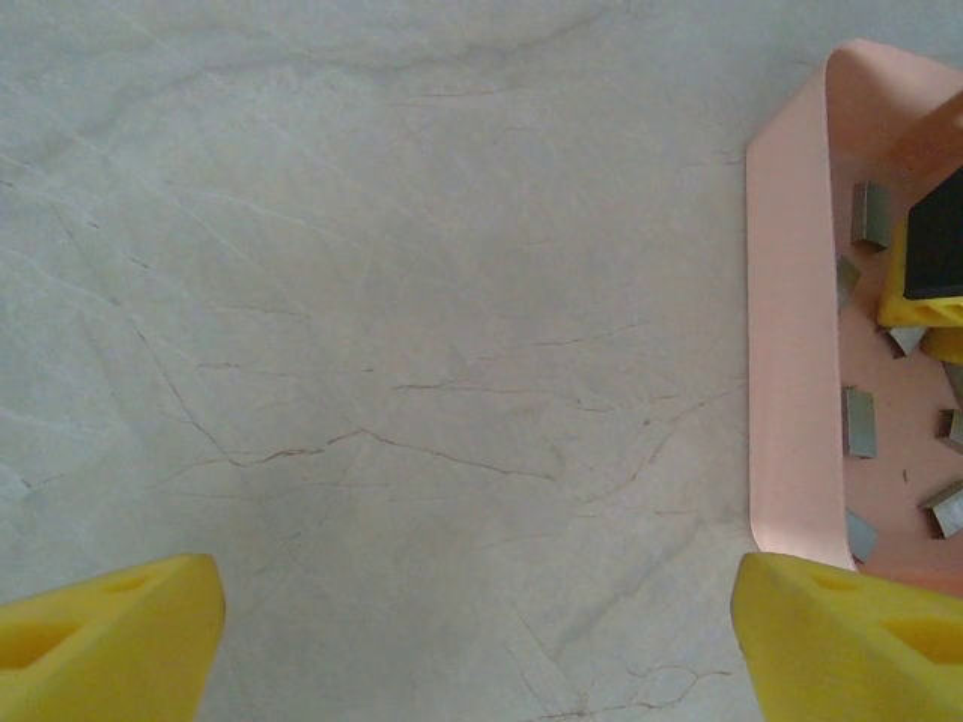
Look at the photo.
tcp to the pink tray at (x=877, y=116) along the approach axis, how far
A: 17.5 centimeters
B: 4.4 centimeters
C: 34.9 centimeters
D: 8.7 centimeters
A

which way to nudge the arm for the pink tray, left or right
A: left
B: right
B

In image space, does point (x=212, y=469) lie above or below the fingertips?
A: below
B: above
B

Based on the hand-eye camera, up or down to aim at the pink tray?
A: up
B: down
A

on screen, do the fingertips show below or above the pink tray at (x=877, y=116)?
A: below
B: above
A

